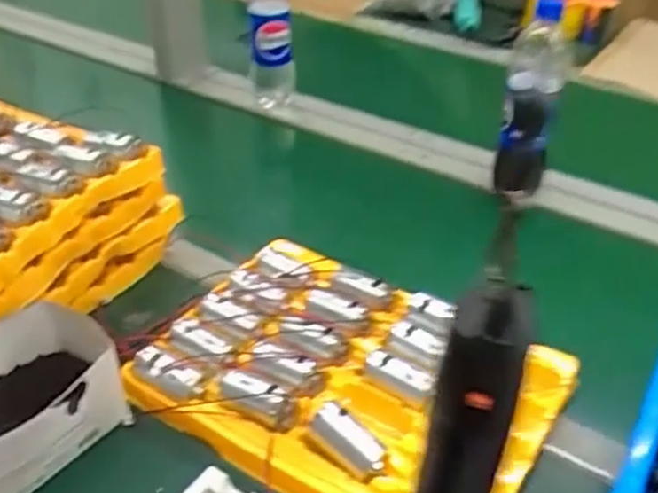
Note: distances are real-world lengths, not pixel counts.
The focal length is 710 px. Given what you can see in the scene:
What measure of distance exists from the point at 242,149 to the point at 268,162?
4.7 centimetres

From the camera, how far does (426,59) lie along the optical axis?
4.308 ft

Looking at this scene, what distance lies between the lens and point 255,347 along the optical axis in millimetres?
611

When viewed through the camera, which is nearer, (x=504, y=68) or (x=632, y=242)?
(x=632, y=242)

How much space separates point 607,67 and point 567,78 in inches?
3.56

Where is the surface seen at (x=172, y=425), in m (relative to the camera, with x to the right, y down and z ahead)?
(-0.129, 0.147, 0.579)

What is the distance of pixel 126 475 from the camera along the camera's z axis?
0.54 meters

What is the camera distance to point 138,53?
1147 millimetres

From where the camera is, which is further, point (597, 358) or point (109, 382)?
point (597, 358)

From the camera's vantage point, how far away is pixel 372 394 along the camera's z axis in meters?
0.59

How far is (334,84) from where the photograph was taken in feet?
4.80

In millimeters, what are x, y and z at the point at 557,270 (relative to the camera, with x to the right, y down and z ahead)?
(278, 30, 868)

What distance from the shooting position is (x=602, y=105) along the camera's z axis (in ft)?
3.82

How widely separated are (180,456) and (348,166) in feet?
1.82

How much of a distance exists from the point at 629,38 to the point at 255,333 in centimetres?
103.2

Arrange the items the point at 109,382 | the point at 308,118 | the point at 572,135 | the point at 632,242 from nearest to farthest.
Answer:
the point at 109,382 → the point at 632,242 → the point at 308,118 → the point at 572,135

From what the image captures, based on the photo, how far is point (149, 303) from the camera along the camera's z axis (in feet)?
2.38

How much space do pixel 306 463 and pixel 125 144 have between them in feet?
1.13

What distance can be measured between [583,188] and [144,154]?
52.5cm

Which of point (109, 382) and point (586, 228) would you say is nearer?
point (109, 382)

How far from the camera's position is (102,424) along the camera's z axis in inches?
22.12

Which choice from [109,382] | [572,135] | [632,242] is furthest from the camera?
[572,135]

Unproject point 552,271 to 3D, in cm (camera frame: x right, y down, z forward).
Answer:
(27.4, 3.1, 87.1)
